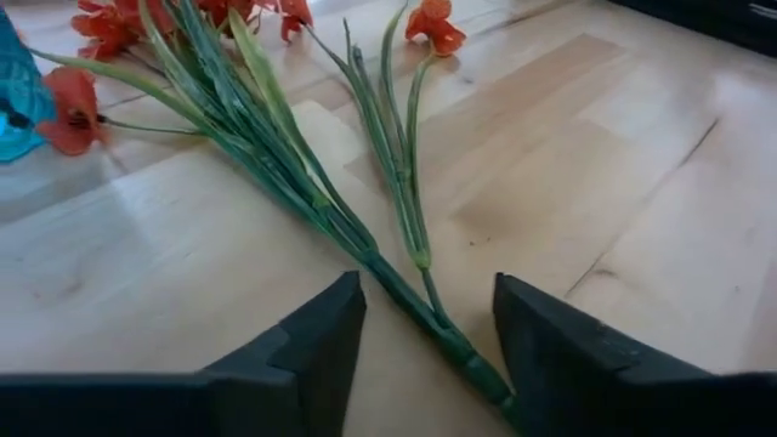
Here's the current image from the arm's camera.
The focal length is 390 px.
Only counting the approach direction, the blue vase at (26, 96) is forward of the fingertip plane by 0.03 m.
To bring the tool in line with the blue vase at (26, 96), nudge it left.
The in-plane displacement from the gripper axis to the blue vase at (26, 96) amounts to 0.13 m to the left and 0.05 m up.
